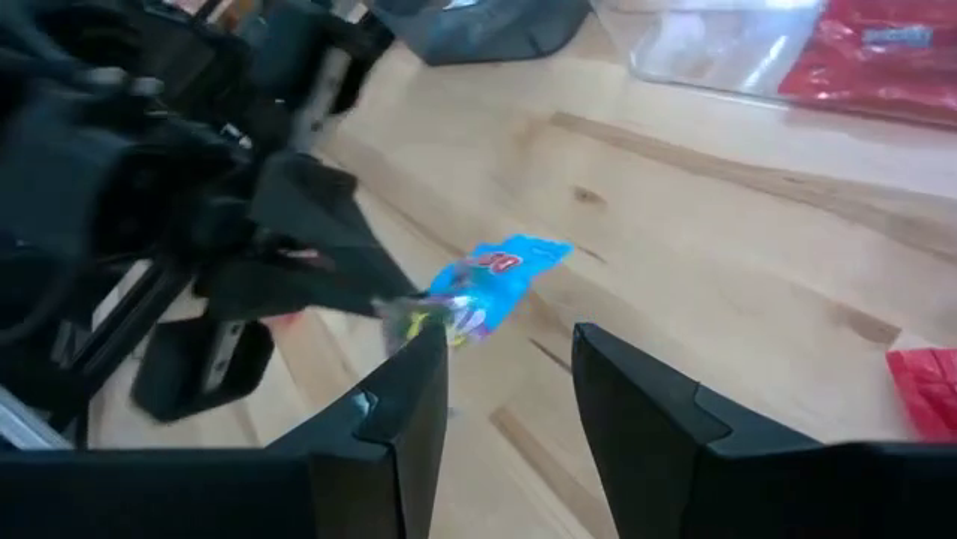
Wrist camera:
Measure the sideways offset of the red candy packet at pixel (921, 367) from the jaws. 13.8 cm right
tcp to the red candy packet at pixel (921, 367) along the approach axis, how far 4.4 cm
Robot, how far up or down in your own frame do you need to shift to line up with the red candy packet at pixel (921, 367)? 3.2 cm down
